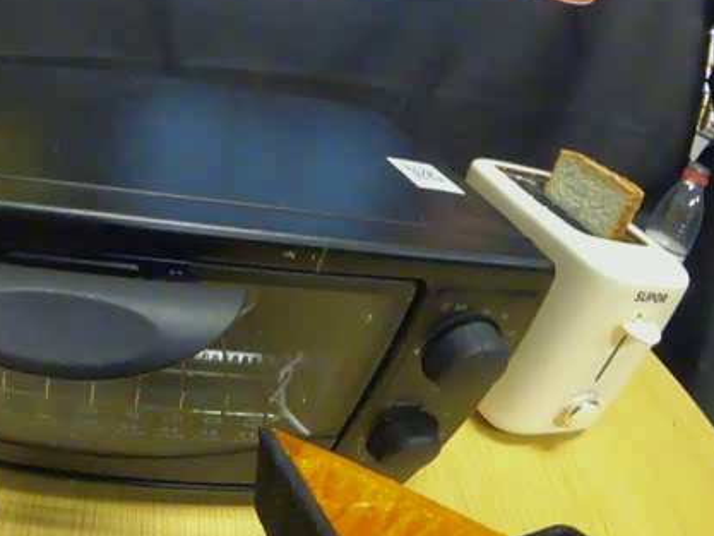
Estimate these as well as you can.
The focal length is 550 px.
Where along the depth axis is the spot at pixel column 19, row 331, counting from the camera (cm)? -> 14.0 cm.
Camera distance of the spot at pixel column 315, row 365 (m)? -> 0.212 m.
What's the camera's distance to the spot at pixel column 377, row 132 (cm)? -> 34.0 cm.
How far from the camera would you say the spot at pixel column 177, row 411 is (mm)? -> 210 mm.
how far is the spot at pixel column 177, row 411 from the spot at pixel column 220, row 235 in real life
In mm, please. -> 94 mm.
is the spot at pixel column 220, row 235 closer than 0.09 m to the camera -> No.
